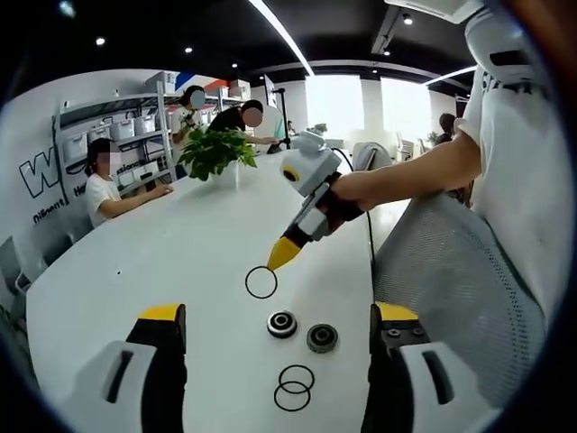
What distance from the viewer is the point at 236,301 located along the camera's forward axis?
0.30 metres

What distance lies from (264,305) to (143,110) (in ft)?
10.71

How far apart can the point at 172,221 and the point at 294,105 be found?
555.7 cm

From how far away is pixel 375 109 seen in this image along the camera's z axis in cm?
444.1

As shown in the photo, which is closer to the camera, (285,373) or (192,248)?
(285,373)

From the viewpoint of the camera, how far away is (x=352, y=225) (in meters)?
0.49

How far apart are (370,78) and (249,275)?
245.85 inches

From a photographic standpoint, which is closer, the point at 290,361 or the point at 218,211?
the point at 290,361

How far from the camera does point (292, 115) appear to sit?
5.07 m

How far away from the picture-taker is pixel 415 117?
4.10 meters

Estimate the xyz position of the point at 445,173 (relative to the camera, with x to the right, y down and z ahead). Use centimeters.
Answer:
(25.7, -7.3, 21.5)

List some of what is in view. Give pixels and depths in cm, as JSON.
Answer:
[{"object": "potted plant", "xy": [215, 150], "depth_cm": 76.1}]

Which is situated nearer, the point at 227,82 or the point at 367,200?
the point at 367,200

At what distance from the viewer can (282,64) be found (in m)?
3.82

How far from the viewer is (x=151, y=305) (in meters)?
0.28

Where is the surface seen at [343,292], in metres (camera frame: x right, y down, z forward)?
(0.101, 0.126, 0.301)

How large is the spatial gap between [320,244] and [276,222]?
0.530 ft

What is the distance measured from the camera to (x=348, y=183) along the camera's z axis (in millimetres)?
251
